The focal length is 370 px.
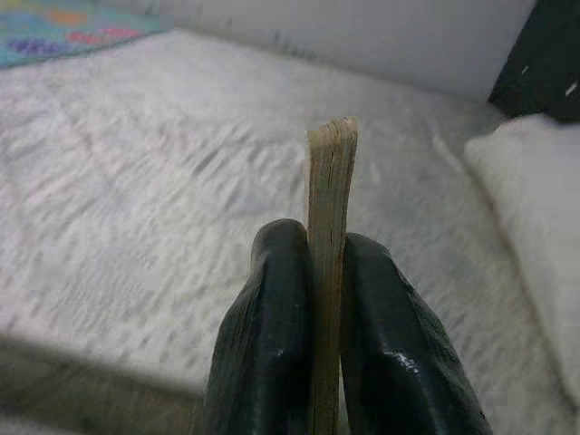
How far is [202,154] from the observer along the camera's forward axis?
58.2cm

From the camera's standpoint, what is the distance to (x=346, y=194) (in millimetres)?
85

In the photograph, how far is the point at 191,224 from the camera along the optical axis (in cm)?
43.0

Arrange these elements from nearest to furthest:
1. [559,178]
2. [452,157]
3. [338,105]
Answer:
[559,178]
[452,157]
[338,105]

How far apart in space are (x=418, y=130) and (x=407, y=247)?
54.7 cm

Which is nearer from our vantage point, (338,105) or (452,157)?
(452,157)

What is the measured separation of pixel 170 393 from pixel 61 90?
651 millimetres

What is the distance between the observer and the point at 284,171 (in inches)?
23.36

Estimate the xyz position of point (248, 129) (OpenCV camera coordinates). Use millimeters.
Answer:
(-85, -168, 707)

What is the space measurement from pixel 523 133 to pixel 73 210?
68.8 centimetres

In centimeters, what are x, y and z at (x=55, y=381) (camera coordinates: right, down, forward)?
(-17.8, 12.3, 27.5)

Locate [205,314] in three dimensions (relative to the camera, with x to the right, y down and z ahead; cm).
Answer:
(-7.8, 8.7, 32.7)

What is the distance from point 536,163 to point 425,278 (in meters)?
0.262

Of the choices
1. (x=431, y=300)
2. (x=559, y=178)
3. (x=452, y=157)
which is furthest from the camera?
(x=452, y=157)

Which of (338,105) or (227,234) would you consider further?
(338,105)

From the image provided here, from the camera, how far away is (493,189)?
0.618 meters

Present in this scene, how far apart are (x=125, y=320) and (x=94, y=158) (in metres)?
0.296

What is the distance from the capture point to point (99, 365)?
0.907 feet

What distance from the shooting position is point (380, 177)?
0.651m

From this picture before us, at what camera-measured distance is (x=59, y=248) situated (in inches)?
14.07

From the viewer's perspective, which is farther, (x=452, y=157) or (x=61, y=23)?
(x=61, y=23)

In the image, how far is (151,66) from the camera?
3.005 ft

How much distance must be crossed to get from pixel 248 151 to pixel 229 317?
22.54 inches
